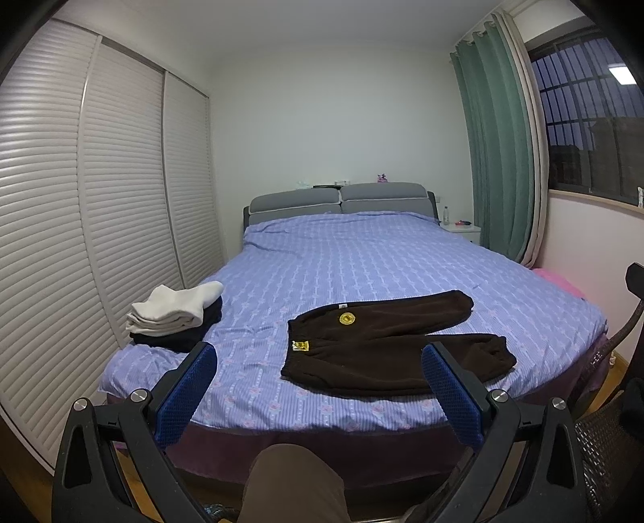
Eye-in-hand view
Please determine whether the point at (497,294) is closer to the camera than the bed at (362,266).
A: No
B: Yes
-> B
I'd like the distance from the camera to the point at (310,221).
A: 6738 mm
B: 2025 mm
C: 3693 mm
-> B
What's the distance to the point at (300,325) from the camera position?
A: 449 mm
B: 674 mm
C: 299 mm
-> B
Depth of the point at (114,273) from the viewer?
A: 1997 mm
B: 603 mm
C: 1098 mm
-> C
how far is the bed at (362,266) from the point at (497,294) in real life
A: 1460 mm
B: 945 mm
C: 2255 mm
D: 612 mm
-> D
How far is the point at (242,174) from me, looking through this camera?
A: 4471 mm
B: 766 mm
C: 2484 mm
D: 1380 mm
-> C
Estimate the distance from the camera to the point at (292,277).
A: 2104 mm
B: 564 mm
C: 1089 mm
-> C
